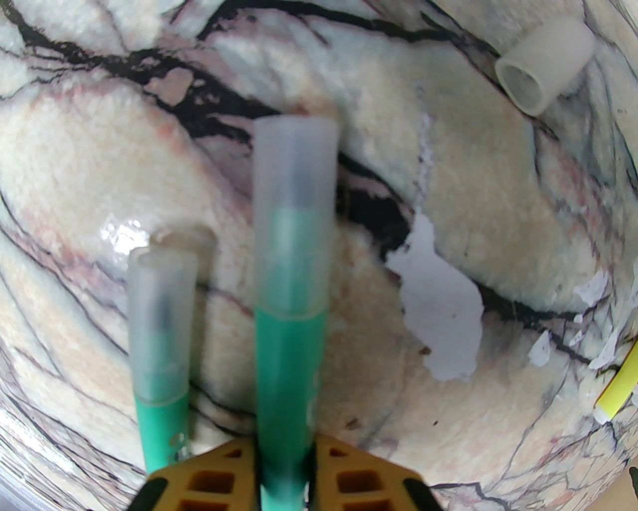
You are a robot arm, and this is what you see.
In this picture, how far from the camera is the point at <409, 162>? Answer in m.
about 0.065 m
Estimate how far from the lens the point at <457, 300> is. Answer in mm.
about 75 mm
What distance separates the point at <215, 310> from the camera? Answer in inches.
about 3.0 in
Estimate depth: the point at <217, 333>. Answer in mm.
about 79 mm
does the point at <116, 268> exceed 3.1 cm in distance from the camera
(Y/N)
Y
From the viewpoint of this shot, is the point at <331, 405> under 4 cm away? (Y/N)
N
